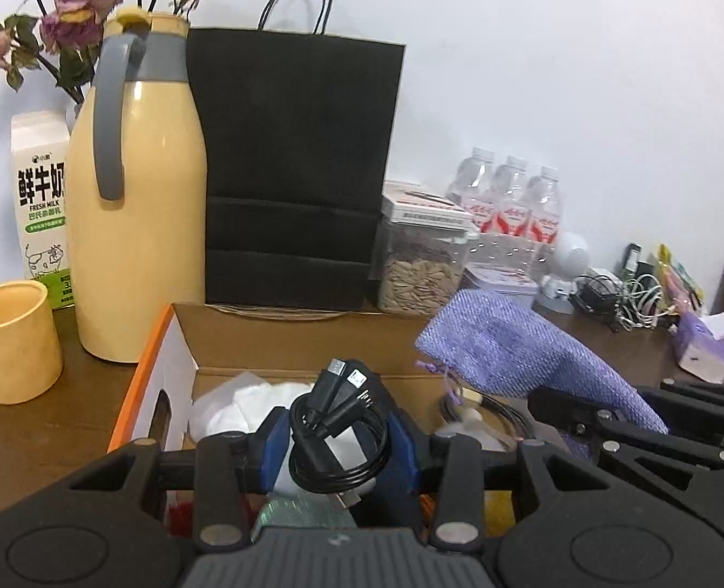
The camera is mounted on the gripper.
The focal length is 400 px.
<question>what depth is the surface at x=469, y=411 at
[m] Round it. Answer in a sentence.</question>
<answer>The z-distance from the camera to the surface at x=469, y=411 is 0.28 metres.</answer>
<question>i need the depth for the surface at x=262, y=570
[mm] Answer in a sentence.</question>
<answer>The surface at x=262, y=570 is at a depth of 48 millimetres.</answer>
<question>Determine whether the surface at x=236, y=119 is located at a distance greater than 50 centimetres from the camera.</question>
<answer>no</answer>
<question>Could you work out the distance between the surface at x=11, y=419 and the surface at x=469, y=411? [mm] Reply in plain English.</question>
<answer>Straight-line distance, the surface at x=11, y=419 to the surface at x=469, y=411: 368 millimetres.</answer>
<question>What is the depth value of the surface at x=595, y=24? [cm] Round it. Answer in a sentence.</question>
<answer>The estimated depth of the surface at x=595, y=24 from the camera is 49 centimetres.</answer>
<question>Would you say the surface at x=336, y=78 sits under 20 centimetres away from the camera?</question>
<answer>no</answer>
